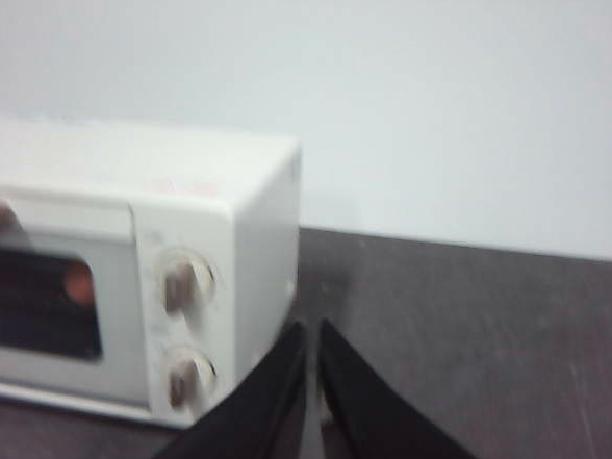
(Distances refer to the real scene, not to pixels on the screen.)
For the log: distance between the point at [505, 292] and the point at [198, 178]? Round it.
45 cm.

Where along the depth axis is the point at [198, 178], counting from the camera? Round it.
32 cm.

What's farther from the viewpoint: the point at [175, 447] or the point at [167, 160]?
The point at [167, 160].

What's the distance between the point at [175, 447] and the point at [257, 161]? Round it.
31 cm.

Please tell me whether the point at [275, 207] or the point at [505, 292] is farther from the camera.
The point at [505, 292].

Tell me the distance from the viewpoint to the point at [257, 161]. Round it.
37 cm.

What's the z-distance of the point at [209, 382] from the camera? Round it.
32 cm.

